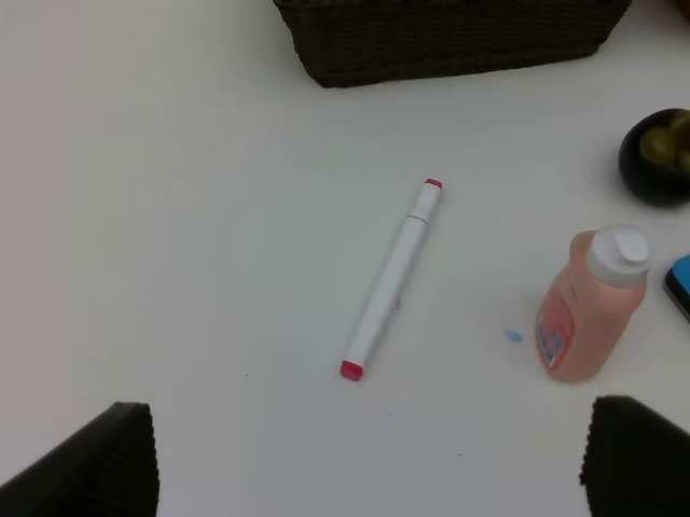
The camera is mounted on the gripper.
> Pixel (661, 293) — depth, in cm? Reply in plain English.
Pixel (661, 293) appears at a camera distance of 40 centimeters.
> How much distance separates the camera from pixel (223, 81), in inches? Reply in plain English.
The depth of pixel (223, 81) is 20 inches.
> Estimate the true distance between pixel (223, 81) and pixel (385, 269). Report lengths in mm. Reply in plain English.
The direct distance between pixel (223, 81) and pixel (385, 269) works out to 213 millimeters.
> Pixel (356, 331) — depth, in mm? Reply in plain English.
Pixel (356, 331) sits 376 millimeters from the camera.
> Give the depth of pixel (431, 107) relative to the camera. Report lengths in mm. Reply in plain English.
The distance between the lens and pixel (431, 107) is 490 millimeters.
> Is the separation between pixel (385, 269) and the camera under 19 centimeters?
No.
